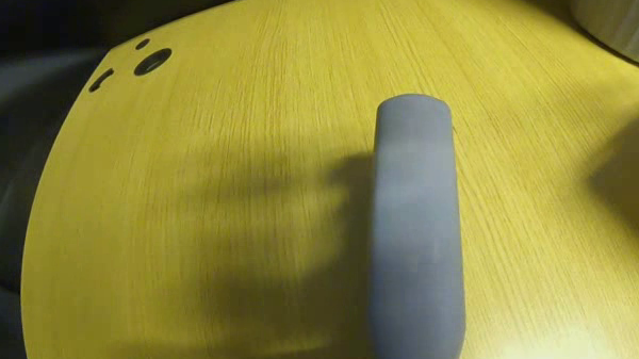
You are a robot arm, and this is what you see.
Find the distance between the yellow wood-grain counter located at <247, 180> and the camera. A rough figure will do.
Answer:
Depth: 22 cm.
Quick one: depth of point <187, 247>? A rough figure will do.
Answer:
Point <187, 247> sits about 21 cm away.
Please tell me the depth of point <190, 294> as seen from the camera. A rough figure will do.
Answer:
It's about 19 cm away.
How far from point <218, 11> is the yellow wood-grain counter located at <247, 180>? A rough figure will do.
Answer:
I'd say 30 cm.
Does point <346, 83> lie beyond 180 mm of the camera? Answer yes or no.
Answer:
yes
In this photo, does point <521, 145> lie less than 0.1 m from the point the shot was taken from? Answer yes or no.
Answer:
no
